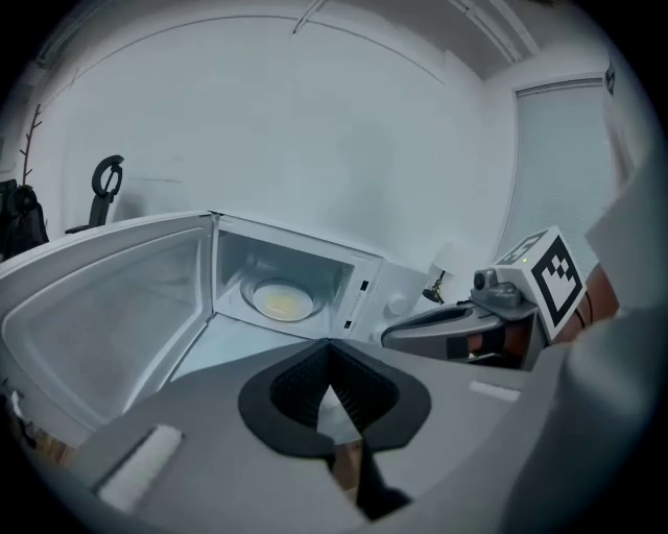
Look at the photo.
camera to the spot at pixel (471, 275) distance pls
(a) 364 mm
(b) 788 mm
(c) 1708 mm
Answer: (b)
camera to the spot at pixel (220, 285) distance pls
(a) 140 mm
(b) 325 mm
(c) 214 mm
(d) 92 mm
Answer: (b)
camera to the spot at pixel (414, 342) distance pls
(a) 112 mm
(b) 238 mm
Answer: (a)
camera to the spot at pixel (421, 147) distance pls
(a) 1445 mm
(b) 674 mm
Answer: (b)
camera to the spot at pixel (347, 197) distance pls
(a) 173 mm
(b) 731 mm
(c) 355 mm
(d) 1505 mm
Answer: (b)
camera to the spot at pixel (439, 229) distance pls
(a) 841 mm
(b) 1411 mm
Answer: (a)
